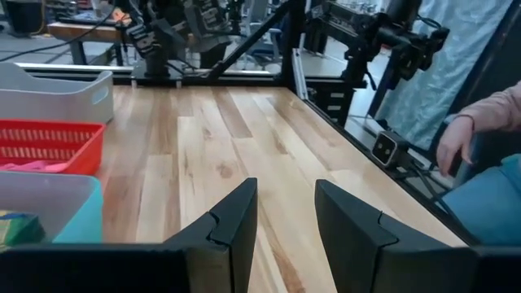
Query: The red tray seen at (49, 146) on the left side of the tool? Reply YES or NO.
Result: YES
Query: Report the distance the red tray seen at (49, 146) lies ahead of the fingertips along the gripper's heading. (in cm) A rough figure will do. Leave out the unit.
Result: 23
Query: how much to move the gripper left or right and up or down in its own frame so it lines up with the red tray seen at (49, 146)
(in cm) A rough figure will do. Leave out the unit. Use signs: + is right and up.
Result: (-30, -6)
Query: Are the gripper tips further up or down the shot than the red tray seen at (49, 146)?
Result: down
